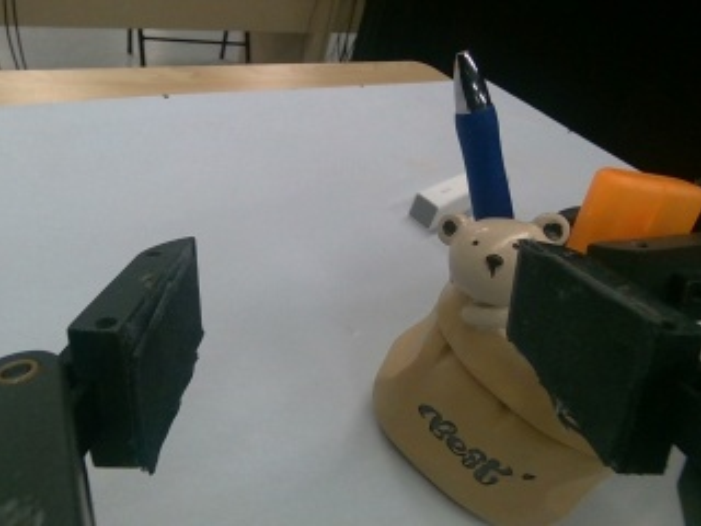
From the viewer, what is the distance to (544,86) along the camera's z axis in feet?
3.545

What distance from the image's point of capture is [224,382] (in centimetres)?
19.0

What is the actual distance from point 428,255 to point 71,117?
25.3cm

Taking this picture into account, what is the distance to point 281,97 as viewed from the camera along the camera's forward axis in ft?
1.345

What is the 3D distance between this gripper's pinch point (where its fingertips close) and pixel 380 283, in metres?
0.151

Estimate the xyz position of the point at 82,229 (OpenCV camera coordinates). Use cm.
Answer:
(-13.7, -1.7, 23.0)

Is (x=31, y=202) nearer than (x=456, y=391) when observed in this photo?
No

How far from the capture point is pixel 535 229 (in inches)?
5.37

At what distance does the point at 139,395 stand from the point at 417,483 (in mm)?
147

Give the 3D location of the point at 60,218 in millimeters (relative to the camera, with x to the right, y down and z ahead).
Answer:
(-150, -23, 232)

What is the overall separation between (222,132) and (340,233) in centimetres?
12.8

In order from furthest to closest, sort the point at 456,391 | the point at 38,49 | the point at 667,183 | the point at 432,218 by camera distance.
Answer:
1. the point at 38,49
2. the point at 432,218
3. the point at 456,391
4. the point at 667,183

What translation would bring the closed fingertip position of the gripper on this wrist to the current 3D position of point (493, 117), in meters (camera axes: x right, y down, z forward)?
(0.042, -0.044, 0.029)

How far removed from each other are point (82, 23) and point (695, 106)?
57.12 inches

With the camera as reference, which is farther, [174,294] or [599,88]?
[599,88]

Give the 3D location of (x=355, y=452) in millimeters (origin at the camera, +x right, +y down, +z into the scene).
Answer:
(2, 73, 184)

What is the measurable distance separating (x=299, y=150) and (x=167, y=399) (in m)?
0.297

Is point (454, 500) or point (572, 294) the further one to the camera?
point (454, 500)

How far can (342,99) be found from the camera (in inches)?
17.37

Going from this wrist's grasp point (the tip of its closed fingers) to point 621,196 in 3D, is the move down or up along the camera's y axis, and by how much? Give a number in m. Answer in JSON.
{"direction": "up", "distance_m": 0.020}

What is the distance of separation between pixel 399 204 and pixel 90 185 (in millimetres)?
194

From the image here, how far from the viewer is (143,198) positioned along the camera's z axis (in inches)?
10.27

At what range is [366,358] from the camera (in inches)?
8.70

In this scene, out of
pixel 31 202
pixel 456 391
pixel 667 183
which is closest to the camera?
pixel 667 183

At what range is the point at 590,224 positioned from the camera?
0.142 meters

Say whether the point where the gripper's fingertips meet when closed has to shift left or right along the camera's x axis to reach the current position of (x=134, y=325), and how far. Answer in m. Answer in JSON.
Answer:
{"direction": "left", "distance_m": 0.028}

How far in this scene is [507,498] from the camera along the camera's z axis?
0.524 feet
